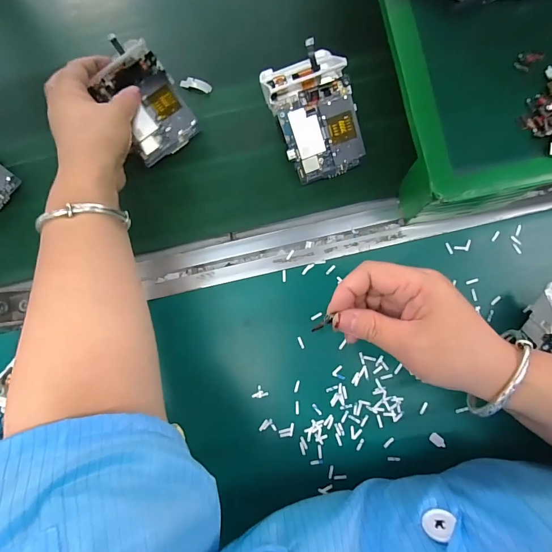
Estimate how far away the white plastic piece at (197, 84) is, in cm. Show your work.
Edges: (180, 81), (212, 89)
Actual size ≈ 3.5 cm
Size in pixels = √((212 − 180)² + (89 − 81)²) = 33 px
Focal length ≈ 350 px
Distance = focal length × actual size ÷ size in pixels = 350 × 3.5 ÷ 33 = 37.1 cm
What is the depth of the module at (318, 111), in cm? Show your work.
Edges: (306, 39), (350, 169)
Actual size ≈ 13.2 cm
Size in pixels = √((350 − 306)² + (169 − 39)²) = 137 px
Distance = focal length × actual size ÷ size in pixels = 350 × 13.2 ÷ 137 = 33.7 cm
